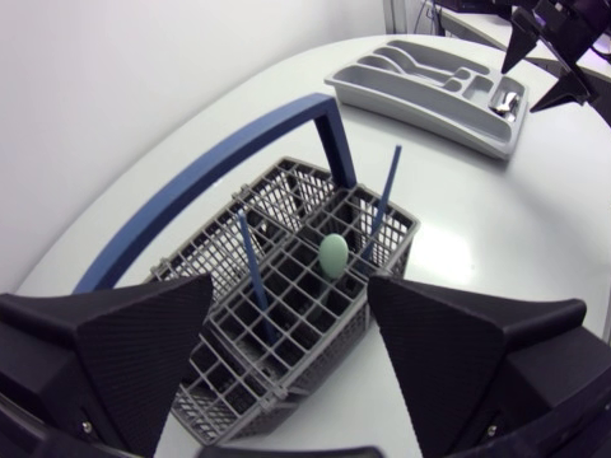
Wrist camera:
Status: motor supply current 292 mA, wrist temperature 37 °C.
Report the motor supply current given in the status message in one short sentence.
The motor supply current is 292 mA.
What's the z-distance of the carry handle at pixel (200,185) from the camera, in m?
0.127m
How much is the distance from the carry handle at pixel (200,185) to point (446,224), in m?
0.302m
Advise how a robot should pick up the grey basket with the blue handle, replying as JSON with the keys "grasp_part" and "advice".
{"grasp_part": "blue handle", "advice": "Grip the handle firmly, lift slowly and keep the basket level so the utensils don't fall out."}
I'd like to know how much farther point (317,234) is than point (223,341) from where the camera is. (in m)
0.035m
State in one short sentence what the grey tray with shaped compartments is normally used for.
It is normally used for keeping cutlery sorted in a drawer.
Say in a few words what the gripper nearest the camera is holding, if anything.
Nothing, its jaws are open.
